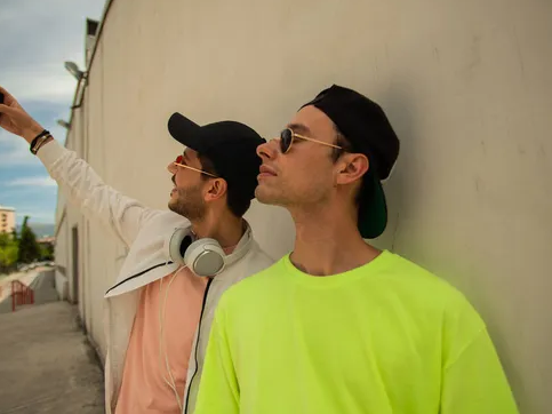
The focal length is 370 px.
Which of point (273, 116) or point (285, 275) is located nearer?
point (285, 275)

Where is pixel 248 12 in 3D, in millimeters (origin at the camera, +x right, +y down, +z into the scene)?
(-168, -1203, 2284)

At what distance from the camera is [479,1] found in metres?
1.02

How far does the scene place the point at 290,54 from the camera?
1.89 m

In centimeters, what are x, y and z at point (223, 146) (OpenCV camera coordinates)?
(-25, -28, 174)

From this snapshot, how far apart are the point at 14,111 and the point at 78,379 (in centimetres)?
520

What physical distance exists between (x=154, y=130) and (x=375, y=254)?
3.43 meters

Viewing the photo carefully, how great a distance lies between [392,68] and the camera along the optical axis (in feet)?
4.32

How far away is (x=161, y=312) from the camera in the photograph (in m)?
1.75

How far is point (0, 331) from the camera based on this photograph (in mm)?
10065

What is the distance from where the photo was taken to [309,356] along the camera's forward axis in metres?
1.01

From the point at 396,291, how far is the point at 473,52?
714mm

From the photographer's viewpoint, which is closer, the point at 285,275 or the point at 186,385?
the point at 285,275

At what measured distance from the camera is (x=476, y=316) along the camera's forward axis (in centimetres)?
89

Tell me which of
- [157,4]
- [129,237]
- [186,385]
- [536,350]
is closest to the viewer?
[536,350]

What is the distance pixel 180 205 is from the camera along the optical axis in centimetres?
178

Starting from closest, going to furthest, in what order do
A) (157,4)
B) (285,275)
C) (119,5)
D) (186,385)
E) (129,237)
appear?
(285,275)
(186,385)
(129,237)
(157,4)
(119,5)

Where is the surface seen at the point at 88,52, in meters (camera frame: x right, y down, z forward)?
(-5.04, -4.17, 10.10)

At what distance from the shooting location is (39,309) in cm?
1417

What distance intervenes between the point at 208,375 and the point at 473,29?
1333 mm

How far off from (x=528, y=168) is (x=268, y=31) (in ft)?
5.31

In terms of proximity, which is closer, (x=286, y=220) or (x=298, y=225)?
(x=298, y=225)

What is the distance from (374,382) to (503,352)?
382mm
